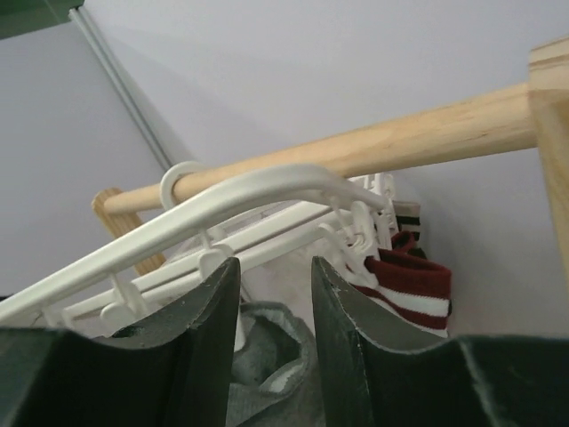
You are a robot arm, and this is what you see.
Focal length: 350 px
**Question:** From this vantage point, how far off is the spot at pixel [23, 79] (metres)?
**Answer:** 0.739 metres.

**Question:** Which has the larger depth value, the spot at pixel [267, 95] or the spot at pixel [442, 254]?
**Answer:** The spot at pixel [267, 95].

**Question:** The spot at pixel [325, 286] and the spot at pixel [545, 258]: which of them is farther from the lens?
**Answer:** The spot at pixel [545, 258].

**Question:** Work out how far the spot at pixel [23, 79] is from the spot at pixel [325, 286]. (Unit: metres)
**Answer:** 0.908 metres.

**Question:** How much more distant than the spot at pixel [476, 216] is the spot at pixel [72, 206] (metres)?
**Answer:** 0.422 metres.

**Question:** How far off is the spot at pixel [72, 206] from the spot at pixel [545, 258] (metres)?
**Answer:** 0.880 metres.

